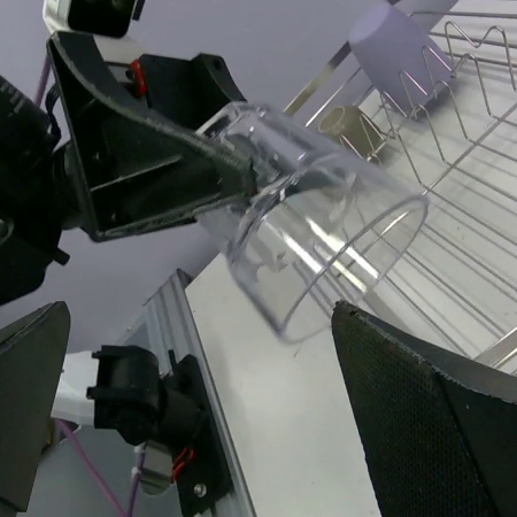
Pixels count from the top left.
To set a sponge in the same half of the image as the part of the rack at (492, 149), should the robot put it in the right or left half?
right

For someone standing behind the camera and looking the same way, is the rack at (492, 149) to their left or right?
right

